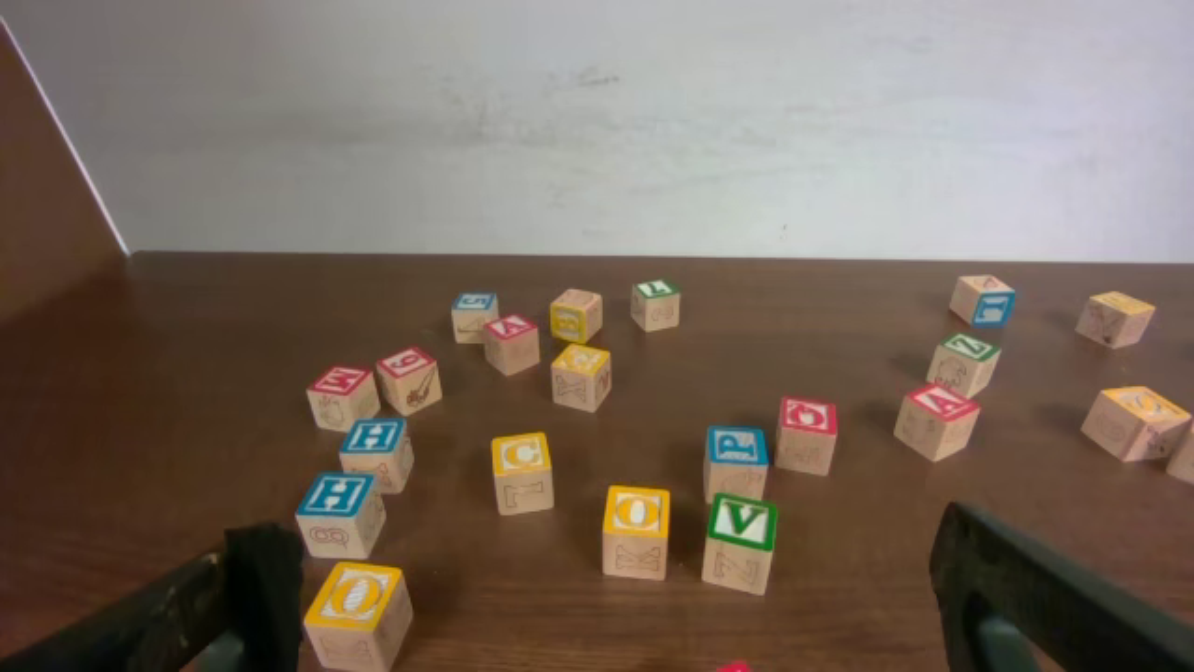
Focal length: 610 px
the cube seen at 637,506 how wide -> Approximately 30 mm.
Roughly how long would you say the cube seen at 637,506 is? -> Approximately 42 mm.
